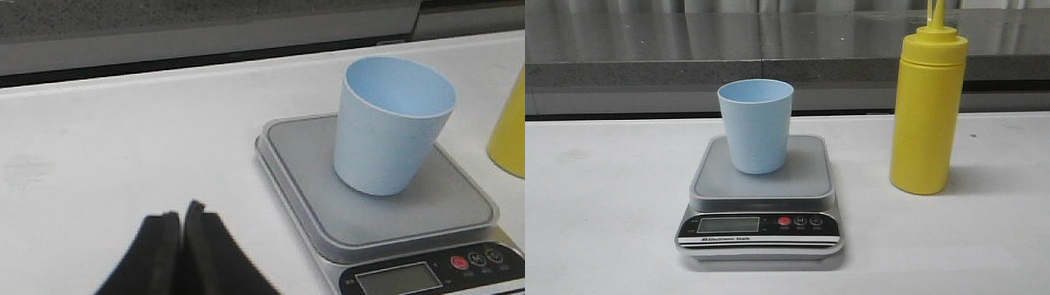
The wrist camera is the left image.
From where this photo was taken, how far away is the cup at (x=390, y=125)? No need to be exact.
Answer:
0.37 m.
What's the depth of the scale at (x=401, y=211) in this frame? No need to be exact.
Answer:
0.41 m.
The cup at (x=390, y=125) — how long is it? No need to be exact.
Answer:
0.10 m.
